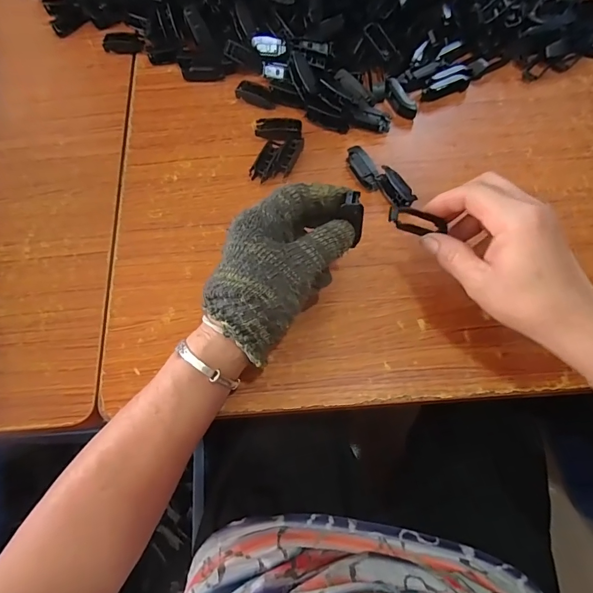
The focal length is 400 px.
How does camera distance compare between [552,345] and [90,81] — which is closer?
[552,345]

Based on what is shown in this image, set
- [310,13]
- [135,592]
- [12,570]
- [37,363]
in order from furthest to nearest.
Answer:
1. [135,592]
2. [310,13]
3. [37,363]
4. [12,570]

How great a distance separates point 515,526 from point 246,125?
571 millimetres

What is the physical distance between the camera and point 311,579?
14.96 inches

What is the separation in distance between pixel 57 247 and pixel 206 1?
328 millimetres

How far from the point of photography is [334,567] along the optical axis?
1.282ft

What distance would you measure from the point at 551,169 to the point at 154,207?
0.404 m

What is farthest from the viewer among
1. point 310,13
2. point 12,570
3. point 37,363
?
point 310,13

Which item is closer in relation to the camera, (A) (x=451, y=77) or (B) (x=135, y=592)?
(A) (x=451, y=77)

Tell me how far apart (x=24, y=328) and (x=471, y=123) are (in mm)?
494

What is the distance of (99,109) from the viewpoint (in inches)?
17.65

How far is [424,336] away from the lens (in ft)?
1.140

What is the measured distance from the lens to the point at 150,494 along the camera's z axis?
259mm

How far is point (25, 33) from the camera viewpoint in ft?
1.619

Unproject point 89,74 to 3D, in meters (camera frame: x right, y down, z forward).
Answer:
(-0.252, -0.270, 0.473)

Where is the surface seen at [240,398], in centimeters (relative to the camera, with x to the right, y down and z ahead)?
(-4.7, 8.4, 32.7)

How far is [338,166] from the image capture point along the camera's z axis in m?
0.417

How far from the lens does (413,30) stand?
44.9 centimetres

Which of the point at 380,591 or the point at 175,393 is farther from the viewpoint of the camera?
the point at 380,591

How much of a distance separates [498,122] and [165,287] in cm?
39.1

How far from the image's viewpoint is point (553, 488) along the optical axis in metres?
0.830

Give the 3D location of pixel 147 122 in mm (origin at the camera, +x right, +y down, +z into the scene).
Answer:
(-168, -195, 439)

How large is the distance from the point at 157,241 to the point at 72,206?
0.105m
